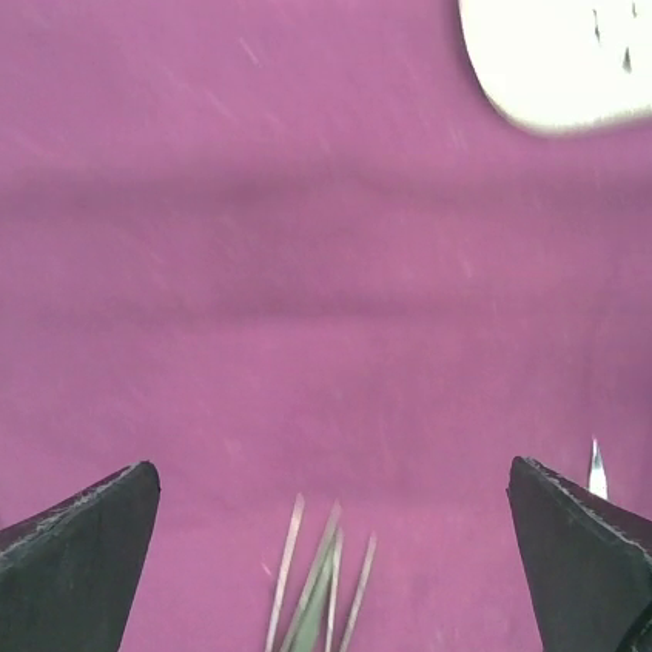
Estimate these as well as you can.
What distance along the pointing axis separates the jaws from the purple cloth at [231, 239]?
[1] 7.0 inches
[2] 4.5 inches
[3] 10.8 inches
[4] 16.6 inches
=> 2
is it lined up with the purple cloth within 0.8 inches or not
[1] No
[2] Yes
=> 1
